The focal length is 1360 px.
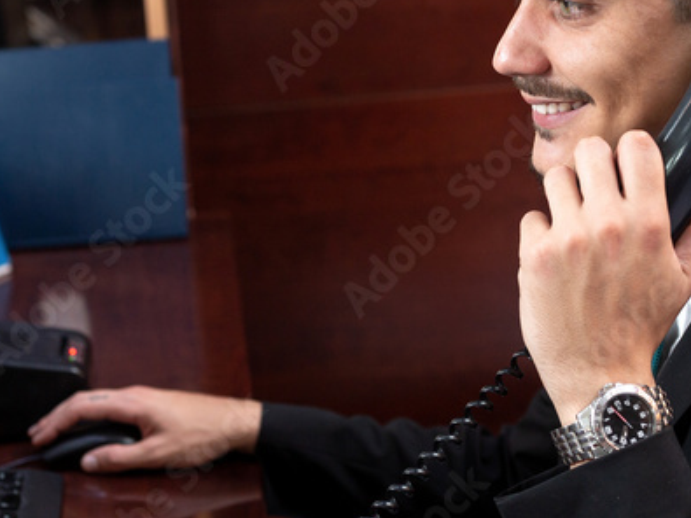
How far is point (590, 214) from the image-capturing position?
3.49 feet

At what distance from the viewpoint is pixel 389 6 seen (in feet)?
9.57

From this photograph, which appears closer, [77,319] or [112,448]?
[112,448]

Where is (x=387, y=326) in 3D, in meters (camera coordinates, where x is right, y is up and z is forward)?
(0.09, -0.15, 3.10)

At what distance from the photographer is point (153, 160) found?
226cm

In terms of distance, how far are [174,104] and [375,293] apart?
0.97 m

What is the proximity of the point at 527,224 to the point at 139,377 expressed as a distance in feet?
2.60

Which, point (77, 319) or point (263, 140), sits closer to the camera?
point (77, 319)

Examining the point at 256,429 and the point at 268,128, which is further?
the point at 268,128

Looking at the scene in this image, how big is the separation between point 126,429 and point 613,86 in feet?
2.20

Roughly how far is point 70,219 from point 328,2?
90cm

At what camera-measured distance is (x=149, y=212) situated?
228 cm

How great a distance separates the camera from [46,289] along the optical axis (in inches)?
82.5

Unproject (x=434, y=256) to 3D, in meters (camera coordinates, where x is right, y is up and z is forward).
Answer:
(0.20, 0.01, 3.07)

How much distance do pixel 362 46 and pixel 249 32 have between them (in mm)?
247

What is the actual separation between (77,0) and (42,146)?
2.43ft

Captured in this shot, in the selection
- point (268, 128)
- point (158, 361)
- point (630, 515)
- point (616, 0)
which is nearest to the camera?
point (630, 515)

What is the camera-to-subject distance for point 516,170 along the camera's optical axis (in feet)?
10.00

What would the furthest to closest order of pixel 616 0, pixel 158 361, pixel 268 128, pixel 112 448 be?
pixel 268 128 → pixel 158 361 → pixel 112 448 → pixel 616 0

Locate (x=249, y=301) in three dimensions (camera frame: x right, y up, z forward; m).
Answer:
(-0.22, -0.10, 3.05)

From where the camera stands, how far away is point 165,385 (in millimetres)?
1721

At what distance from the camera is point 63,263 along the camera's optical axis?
221 centimetres

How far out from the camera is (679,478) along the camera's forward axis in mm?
1025
